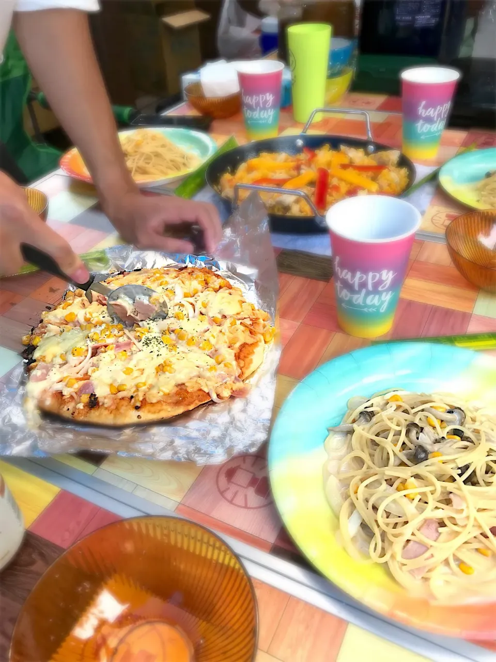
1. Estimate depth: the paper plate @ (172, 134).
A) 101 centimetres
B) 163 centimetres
A)
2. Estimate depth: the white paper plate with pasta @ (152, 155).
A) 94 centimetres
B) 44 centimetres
A)
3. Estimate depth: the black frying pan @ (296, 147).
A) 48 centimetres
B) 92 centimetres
B)
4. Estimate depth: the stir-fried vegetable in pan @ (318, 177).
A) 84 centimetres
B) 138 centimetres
A)
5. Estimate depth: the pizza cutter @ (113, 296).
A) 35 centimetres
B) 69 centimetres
B)
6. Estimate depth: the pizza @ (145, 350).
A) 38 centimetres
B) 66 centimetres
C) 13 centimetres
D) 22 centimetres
B)
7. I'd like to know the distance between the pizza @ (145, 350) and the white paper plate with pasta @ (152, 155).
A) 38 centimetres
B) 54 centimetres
A)
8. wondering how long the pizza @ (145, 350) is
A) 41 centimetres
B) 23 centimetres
B)
